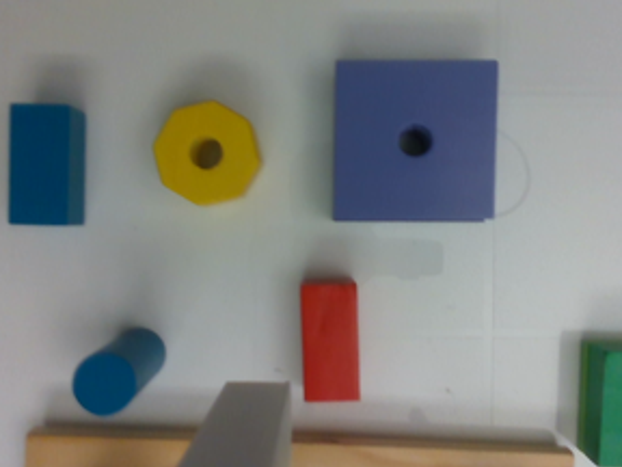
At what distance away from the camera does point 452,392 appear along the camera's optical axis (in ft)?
1.175

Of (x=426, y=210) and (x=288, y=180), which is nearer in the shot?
(x=426, y=210)

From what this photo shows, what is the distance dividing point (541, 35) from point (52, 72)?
258 millimetres

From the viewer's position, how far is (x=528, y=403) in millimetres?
358

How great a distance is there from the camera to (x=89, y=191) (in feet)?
1.164

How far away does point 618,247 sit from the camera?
0.355 metres

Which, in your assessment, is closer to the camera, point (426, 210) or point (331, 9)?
point (426, 210)

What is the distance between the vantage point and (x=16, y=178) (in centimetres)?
32.9

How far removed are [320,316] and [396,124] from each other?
102 mm

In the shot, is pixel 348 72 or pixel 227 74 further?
pixel 227 74

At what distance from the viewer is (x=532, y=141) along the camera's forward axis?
1.158 ft

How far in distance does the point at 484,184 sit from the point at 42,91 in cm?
23.4

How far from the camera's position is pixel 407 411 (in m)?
0.359

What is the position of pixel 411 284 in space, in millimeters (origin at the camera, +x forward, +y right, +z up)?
(356, 54, -27)

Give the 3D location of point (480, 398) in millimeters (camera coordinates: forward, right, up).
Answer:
(358, 91, -89)

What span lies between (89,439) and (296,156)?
180 mm

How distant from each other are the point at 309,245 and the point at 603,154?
6.46 inches

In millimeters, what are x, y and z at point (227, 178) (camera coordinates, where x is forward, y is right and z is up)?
(326, -41, 27)

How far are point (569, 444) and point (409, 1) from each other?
25.2 cm

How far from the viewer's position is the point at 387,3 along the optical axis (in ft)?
1.149

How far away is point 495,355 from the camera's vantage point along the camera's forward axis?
0.357m
